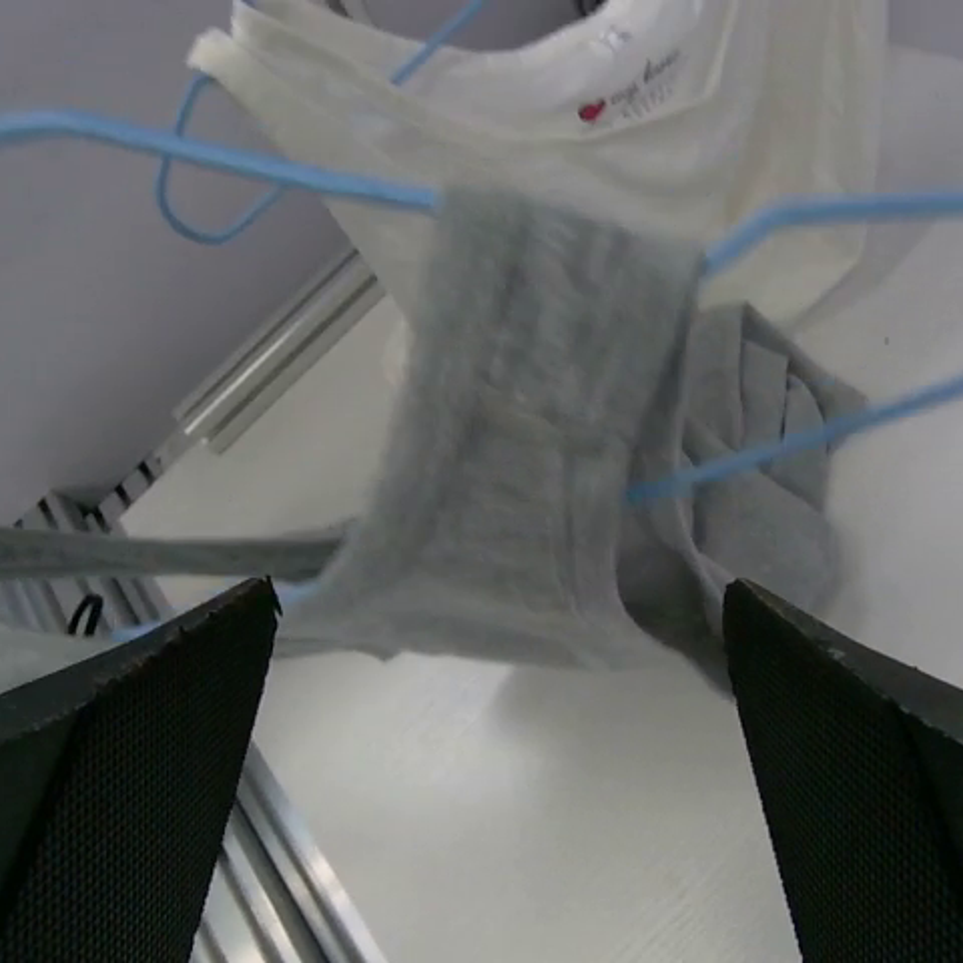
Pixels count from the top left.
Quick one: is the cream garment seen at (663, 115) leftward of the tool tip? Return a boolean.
false
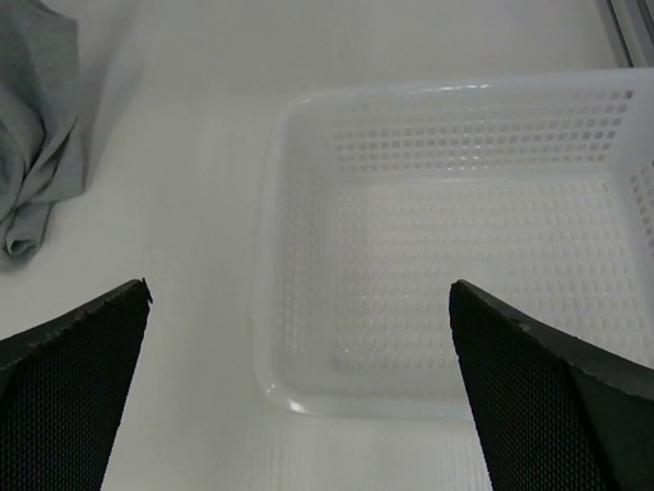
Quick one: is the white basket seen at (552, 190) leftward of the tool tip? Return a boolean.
false
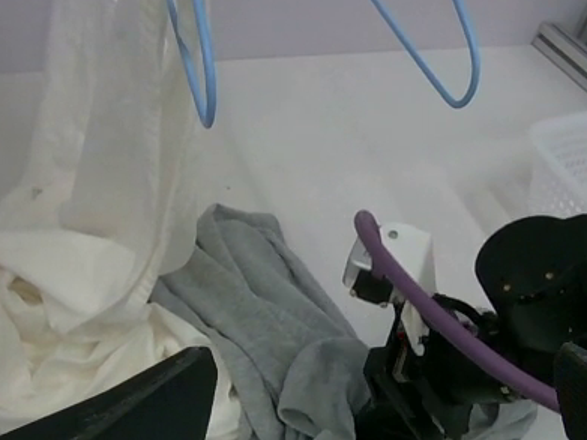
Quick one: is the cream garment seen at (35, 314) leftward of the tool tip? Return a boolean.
true
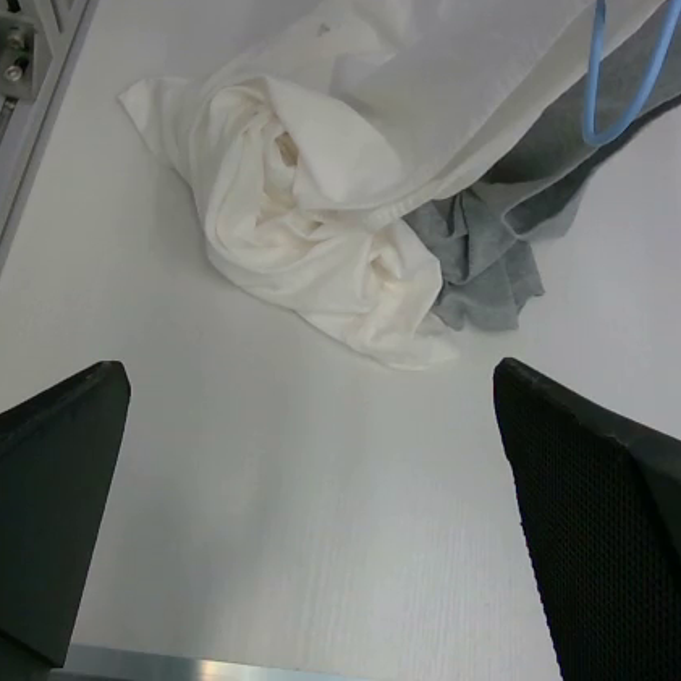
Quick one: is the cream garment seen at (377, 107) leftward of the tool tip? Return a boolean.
false
